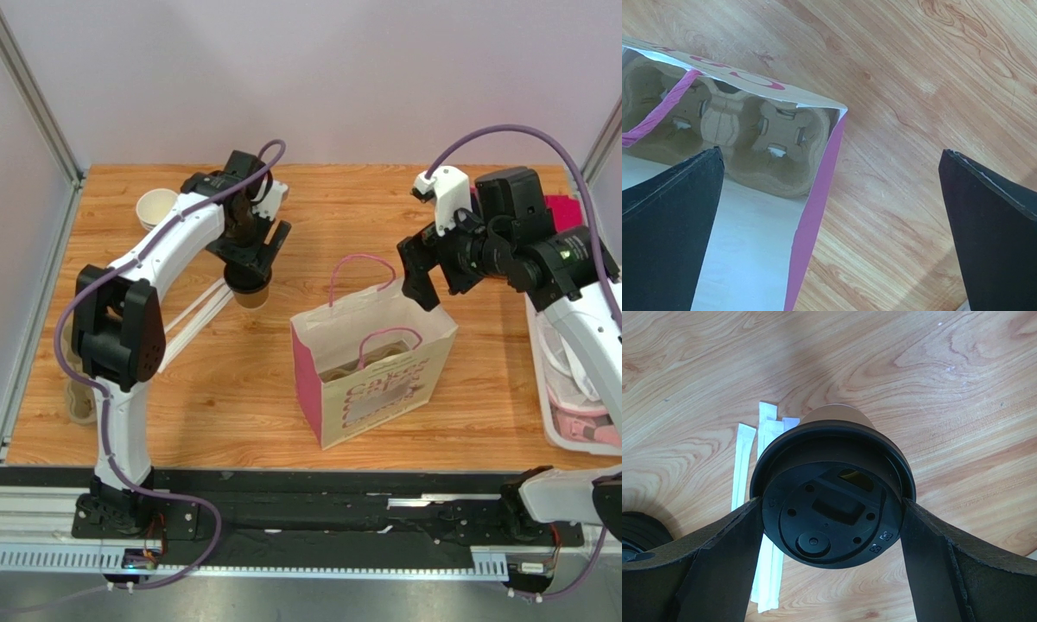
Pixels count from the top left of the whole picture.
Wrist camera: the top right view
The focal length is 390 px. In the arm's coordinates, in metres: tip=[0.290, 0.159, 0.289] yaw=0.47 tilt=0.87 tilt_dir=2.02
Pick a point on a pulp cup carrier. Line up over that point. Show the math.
Pulp cup carrier: pixel (786, 140)
Spot straight below the gripper: (829, 124)
Gap right in the picture ≈ -0.045 m
Gap up in the picture ≈ -0.016 m
Picture right, in the arm's axes = (cos(yaw), sin(yaw)) = (cos(0.47), sin(0.47)) = (0.892, 0.453)
Picture up, in the arm's axes = (-sin(yaw), cos(yaw)) = (-0.453, 0.892)
Move = gap right × picture right + gap up × picture up = -0.045 × (0.892, 0.453) + (-0.016) × (-0.453, 0.892) = (-0.033, -0.035) m
Goal = tip + move = (0.290, 0.159) + (-0.033, -0.035) = (0.257, 0.124) m
Length of the move = √((-0.033)² + (-0.035)²) = 0.048 m
Lined up already (within 0.02 m)? 0.048 ≥ 0.02, so no
